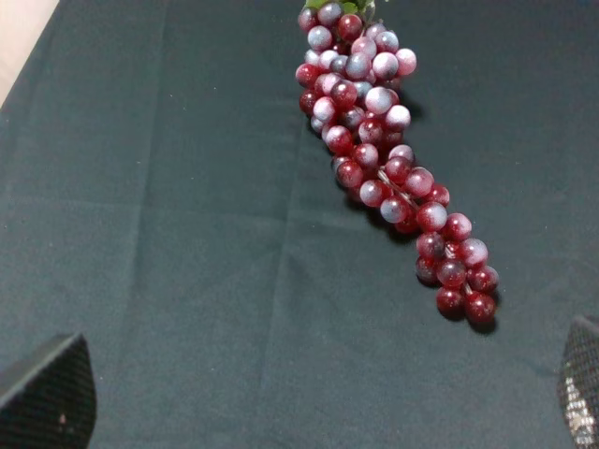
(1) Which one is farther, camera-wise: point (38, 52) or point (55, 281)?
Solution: Point (38, 52)
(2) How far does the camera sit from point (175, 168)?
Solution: About 436 millimetres
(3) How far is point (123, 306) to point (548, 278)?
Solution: About 293 millimetres
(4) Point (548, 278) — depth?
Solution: About 405 millimetres
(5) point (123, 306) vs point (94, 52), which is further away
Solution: Point (94, 52)
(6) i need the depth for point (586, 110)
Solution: About 493 millimetres
